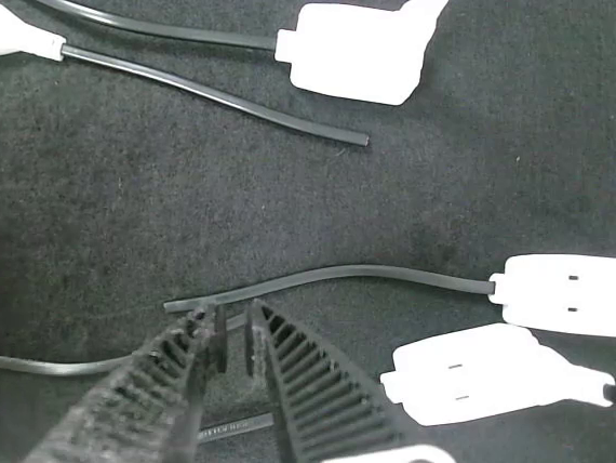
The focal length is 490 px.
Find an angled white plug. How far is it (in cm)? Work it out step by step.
Position in the image: (490, 370)
Opposite edges: (491, 324), (501, 413)
Size in pixels = sqrt((501 - 491)^2 + (413 - 324)^2) = 90 px
Real size: about 3.3 cm
Depth = focal length * real size / size in pixels = 490 * 3.3 / 90 = 18.0 cm
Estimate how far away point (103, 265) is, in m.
0.199
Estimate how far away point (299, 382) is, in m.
0.103
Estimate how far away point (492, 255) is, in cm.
19.7
